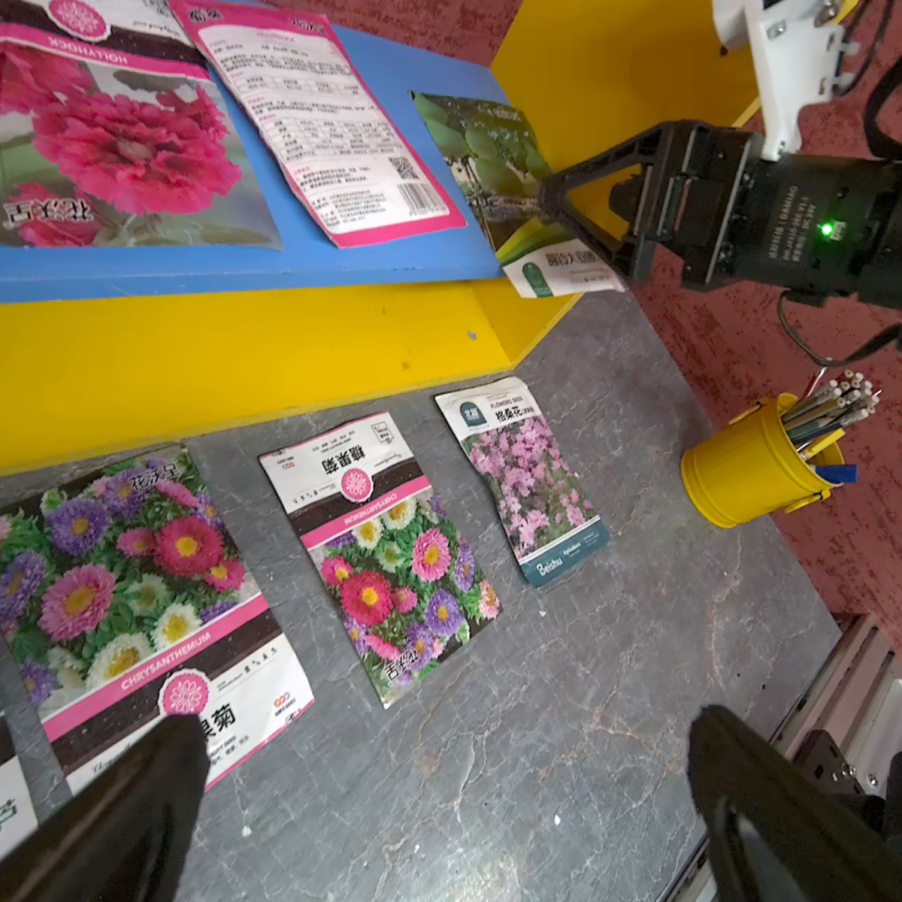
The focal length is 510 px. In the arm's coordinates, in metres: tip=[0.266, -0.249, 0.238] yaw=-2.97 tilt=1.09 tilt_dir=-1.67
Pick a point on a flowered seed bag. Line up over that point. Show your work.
Flowered seed bag: pixel (553, 524)
Where the gripper would land: (246, 767)
Offset right in the image ≈ 0.215 m
Offset up in the image ≈ 0.170 m
Image right, in the arm's axes = (cos(yaw), sin(yaw)) = (cos(-2.97), sin(-2.97)) = (-0.985, -0.171)
Image up, in the arm's axes = (-sin(yaw), cos(yaw)) = (0.171, -0.985)
Move = offset right · image right + offset up · image up = 0.215 · (-0.985, -0.171) + 0.170 · (0.171, -0.985) = (-0.183, -0.204) m
New position = tip + move = (0.266, -0.249) + (-0.183, -0.204) = (0.083, -0.453) m
Distance to move = √((-0.183)² + (-0.204)²) = 0.274 m
Lined up to begin with (within 0.02 m)? 0.274 ≥ 0.02, so no
